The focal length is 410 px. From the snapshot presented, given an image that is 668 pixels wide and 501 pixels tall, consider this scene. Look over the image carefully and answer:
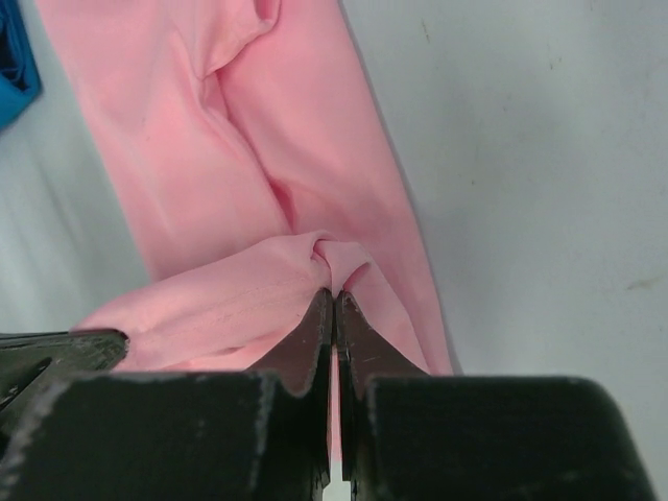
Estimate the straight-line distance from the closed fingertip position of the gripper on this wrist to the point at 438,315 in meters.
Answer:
0.057

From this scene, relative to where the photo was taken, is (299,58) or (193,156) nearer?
(299,58)

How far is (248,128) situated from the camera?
206 mm

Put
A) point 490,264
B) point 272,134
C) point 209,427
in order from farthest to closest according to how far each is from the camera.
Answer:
point 272,134
point 490,264
point 209,427

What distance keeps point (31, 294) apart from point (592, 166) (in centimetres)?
48.3

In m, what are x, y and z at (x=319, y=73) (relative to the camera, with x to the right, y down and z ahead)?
(-0.009, -0.081, 0.184)

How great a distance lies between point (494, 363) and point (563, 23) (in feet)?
0.441

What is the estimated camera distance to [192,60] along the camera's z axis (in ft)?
0.650

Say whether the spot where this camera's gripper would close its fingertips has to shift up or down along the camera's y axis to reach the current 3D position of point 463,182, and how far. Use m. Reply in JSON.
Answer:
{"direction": "up", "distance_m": 0.046}

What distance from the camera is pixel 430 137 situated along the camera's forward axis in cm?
17.2

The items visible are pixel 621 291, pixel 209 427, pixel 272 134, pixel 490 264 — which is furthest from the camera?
pixel 272 134

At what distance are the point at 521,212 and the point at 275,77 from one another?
126 mm

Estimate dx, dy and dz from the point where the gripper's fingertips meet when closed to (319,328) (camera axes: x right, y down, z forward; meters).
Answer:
(-0.004, 0.002, -0.046)

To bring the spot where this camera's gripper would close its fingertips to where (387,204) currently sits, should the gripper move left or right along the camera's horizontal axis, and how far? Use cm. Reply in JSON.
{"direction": "right", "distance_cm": 2.3}

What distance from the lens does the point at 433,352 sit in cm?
18.4

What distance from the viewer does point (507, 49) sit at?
15.1 cm

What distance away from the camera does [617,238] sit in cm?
14.5

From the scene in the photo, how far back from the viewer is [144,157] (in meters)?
0.239

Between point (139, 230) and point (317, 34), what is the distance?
0.170 m

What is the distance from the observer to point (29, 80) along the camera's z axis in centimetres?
31.2

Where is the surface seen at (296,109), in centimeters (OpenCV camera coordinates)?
(-2.0, -6.8, 19.1)

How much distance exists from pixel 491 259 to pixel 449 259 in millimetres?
18

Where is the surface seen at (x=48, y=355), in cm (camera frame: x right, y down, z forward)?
(-14.3, 5.0, 19.9)

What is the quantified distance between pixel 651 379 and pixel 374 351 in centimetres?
12.6

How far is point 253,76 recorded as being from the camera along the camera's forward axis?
197 mm

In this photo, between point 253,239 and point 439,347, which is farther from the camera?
point 253,239
